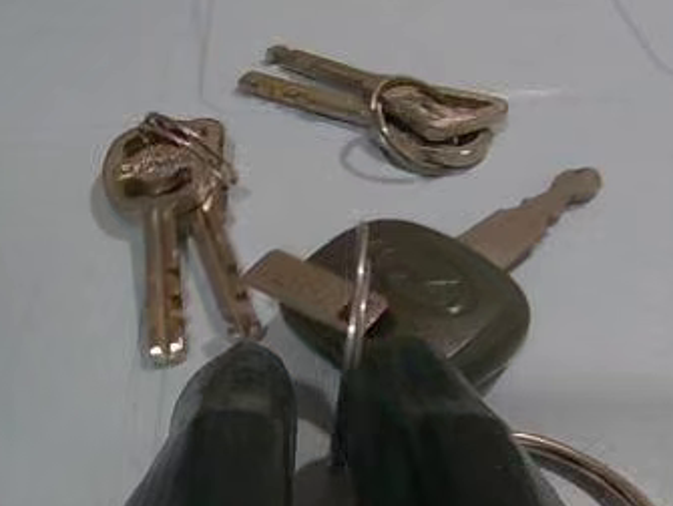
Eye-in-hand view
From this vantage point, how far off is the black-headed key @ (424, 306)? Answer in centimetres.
12.4 centimeters.
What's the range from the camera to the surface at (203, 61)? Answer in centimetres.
18.6 centimeters.
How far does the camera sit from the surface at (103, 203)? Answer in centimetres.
14.5 centimeters.
